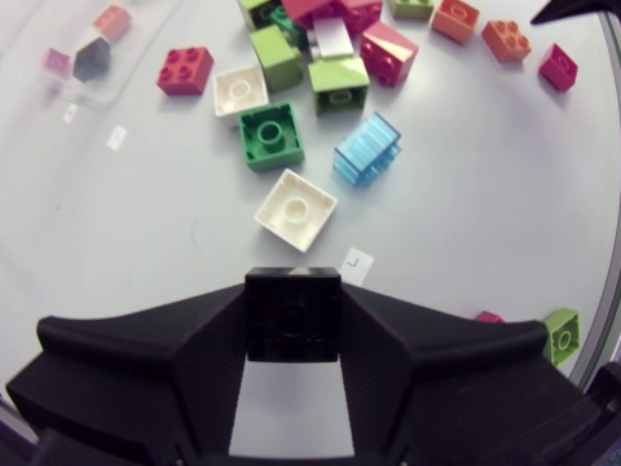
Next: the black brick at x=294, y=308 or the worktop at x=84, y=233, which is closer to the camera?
That's the black brick.
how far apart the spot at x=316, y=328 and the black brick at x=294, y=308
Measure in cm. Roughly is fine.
Roughly 1 centimeter in a straight line.
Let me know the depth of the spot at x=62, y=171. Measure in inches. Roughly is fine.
7 inches, roughly.
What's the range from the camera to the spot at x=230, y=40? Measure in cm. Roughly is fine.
About 18 centimeters.
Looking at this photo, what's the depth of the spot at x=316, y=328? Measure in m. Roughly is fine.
It's 0.10 meters away.
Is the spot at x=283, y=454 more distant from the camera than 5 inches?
Yes
